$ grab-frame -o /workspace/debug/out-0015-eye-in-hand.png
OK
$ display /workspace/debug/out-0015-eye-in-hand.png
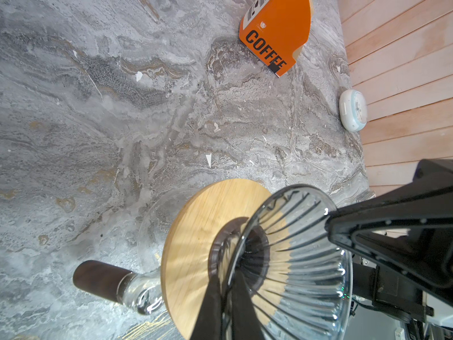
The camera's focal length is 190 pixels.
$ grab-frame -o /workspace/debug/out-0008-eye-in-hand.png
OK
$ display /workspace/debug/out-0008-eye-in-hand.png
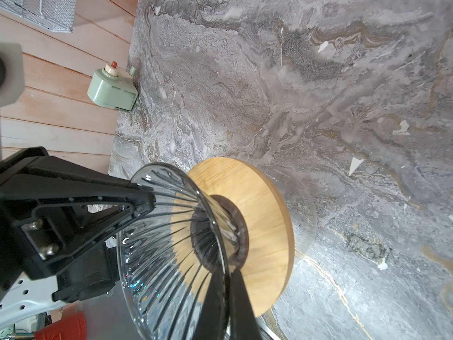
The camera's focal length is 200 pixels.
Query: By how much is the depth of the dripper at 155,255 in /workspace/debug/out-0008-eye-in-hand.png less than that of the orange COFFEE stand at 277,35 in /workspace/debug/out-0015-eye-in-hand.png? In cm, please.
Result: 15.3 centimetres.
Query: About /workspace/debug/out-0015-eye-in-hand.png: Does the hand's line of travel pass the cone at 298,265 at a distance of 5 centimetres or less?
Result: No.
